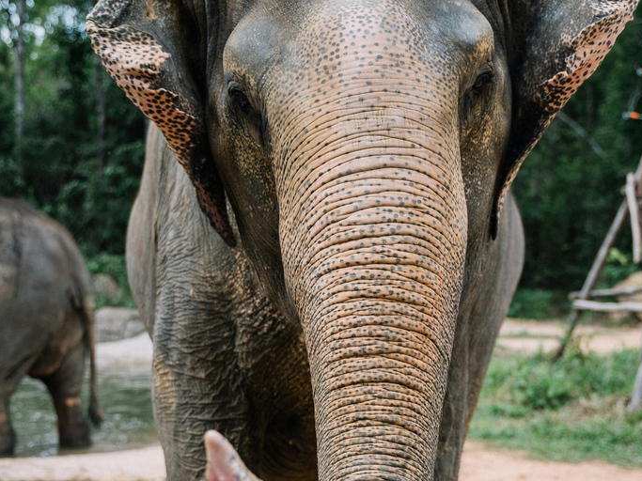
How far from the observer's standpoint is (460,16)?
1793 mm

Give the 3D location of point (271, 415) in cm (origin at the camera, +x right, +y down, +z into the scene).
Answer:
(-16, 55, 252)

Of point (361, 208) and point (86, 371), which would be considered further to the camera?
point (86, 371)

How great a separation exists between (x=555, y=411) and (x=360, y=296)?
265 inches

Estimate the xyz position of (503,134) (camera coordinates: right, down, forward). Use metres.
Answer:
(0.47, -0.27, 2.05)

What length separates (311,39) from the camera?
1696 millimetres

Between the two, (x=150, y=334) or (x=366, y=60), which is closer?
(x=366, y=60)

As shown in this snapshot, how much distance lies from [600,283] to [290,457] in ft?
56.6

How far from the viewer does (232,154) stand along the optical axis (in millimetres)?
2040

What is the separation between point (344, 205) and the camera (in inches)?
59.5

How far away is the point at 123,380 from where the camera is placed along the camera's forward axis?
11015 mm

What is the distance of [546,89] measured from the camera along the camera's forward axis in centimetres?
202

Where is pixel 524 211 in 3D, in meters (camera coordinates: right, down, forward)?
(5.35, -0.76, 21.04)

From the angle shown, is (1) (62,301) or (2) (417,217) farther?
(1) (62,301)

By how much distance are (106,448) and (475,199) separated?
674 centimetres

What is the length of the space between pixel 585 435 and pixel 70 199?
55.4ft

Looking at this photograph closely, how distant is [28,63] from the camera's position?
32258 mm

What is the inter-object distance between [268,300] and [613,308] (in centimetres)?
640

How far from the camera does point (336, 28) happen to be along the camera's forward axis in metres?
1.65

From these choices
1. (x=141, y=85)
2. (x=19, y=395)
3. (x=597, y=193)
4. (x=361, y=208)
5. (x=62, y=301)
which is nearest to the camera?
(x=361, y=208)

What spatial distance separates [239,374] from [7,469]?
325 cm

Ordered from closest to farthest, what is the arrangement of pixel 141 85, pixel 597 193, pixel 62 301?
pixel 141 85 < pixel 62 301 < pixel 597 193

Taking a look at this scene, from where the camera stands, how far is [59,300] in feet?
25.8
